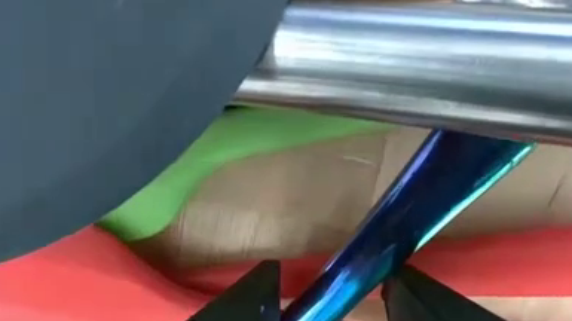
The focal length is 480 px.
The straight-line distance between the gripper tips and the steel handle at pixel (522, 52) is 0.067 m.
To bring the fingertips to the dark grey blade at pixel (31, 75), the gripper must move 0.042 m left, 0.049 m up and 0.036 m back.
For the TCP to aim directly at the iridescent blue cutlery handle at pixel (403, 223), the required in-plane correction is 0.012 m right and 0.020 m up.
